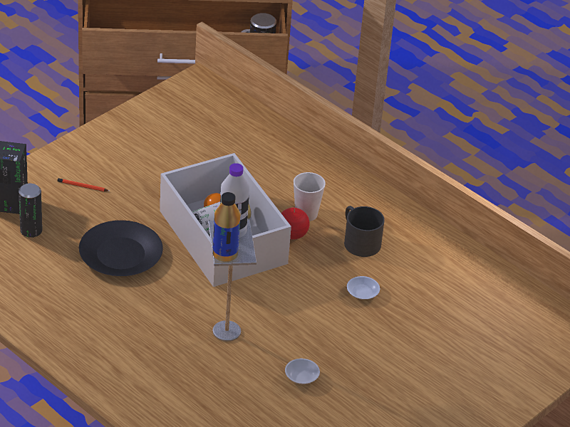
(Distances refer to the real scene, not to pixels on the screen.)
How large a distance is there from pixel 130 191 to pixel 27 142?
1.488 meters

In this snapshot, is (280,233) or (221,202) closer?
(221,202)

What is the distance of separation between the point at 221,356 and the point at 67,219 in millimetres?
592

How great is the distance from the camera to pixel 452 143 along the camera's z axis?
6.240 metres

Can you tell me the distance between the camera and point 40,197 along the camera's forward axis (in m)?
4.477

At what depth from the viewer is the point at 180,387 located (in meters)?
4.198

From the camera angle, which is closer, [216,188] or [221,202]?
[221,202]

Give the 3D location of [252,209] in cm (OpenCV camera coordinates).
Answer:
(-7.9, -1.0, 461.8)

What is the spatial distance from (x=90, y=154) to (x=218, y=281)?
57.8 cm

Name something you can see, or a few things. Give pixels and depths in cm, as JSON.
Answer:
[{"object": "bowl", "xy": [363, 287], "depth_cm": 447.6}, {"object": "mug", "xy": [363, 230], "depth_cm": 451.1}]

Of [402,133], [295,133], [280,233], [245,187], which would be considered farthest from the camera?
[402,133]

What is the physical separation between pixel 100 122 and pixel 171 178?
1.325 feet

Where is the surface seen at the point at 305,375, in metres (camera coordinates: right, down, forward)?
(0.046, 0.365, 4.245)

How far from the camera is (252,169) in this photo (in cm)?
479.2

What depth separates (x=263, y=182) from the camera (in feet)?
15.599

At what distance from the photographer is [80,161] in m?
4.773

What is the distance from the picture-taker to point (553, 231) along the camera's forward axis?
5.933 m

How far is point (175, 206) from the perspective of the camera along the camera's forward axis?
4535 millimetres
